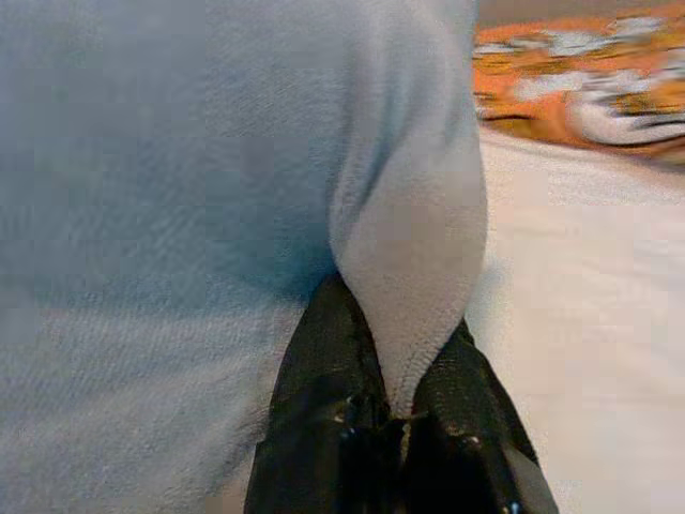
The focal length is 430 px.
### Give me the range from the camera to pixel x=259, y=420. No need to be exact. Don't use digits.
Seventy-four millimetres

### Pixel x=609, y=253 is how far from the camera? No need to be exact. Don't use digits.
Three hundred eighty-three millimetres

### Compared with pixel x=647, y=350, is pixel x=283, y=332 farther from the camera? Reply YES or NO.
NO

